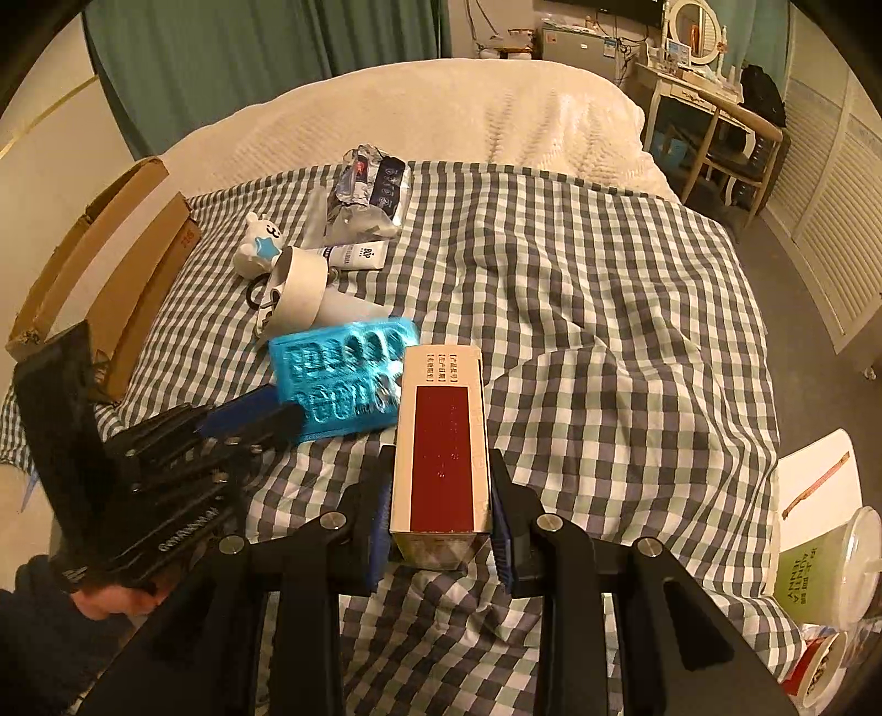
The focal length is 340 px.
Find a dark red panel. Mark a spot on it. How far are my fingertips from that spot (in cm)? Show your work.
Where the fingertips would meet: pixel (444, 462), depth ≈ 12.9 cm
Dark red panel: pixel (441, 430), depth ≈ 10.2 cm
Ahead = object depth - fingertip depth = 10.2 - 12.9 = -2.7 cm
Right of the fingertips ≈ -0.1 cm
Down from the fingertips ≈ -1.8 cm
Total distance = √(ahead² + right² + down²) = √((-2.7)² + (-0.1)² + (-1.8)²) = 3.2 cm
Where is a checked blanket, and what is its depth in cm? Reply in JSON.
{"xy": [607, 331], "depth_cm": 22.1}
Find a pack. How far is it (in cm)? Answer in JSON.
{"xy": [342, 380], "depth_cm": 18.6}
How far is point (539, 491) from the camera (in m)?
0.162
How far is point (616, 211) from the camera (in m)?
0.273
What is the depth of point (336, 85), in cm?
41.3
